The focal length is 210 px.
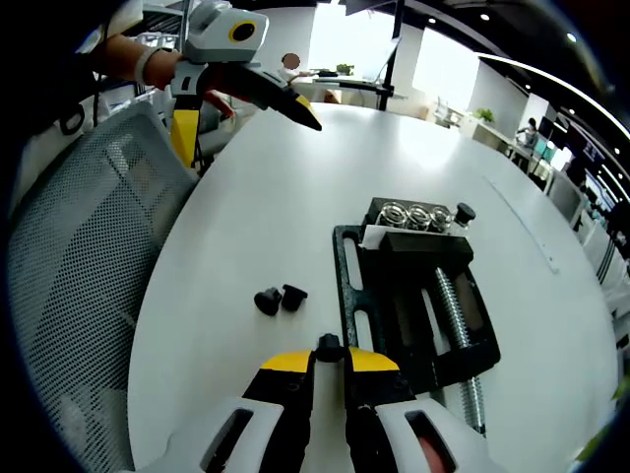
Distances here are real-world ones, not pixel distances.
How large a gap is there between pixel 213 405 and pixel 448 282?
7.13 inches

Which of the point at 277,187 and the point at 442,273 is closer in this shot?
the point at 442,273

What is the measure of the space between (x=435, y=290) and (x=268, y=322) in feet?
0.398

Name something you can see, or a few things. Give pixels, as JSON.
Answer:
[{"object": "mesh chair", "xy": [80, 256]}]

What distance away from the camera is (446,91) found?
2947 mm

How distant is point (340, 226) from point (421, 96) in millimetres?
5052

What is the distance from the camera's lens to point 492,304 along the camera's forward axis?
161 millimetres

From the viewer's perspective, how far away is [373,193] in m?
0.253

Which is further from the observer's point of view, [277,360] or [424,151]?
[424,151]

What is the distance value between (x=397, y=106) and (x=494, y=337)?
509.6 centimetres

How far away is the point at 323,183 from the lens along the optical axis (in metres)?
0.255

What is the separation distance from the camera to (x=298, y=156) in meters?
0.304

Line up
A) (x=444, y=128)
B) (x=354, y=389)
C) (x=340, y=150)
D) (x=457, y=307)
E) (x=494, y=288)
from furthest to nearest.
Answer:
(x=444, y=128) → (x=340, y=150) → (x=494, y=288) → (x=457, y=307) → (x=354, y=389)

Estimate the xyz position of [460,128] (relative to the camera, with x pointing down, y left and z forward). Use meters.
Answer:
(-2.320, -2.573, 2.848)

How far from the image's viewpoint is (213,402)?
0.313 feet

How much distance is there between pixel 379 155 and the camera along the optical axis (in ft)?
1.109

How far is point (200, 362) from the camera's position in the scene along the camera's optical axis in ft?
0.367

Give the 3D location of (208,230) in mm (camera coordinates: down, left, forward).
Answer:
(-21, 118, 189)
